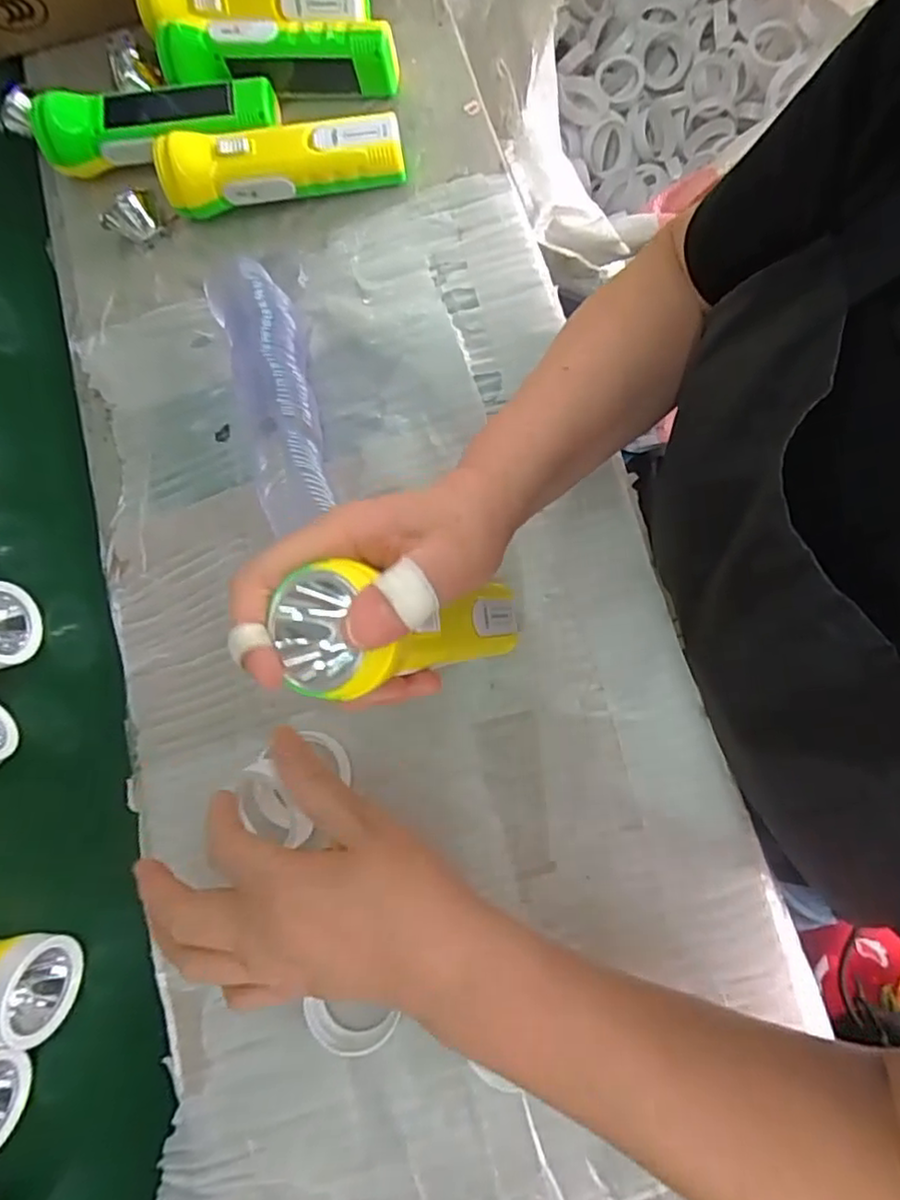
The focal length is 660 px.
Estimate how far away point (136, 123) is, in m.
0.422
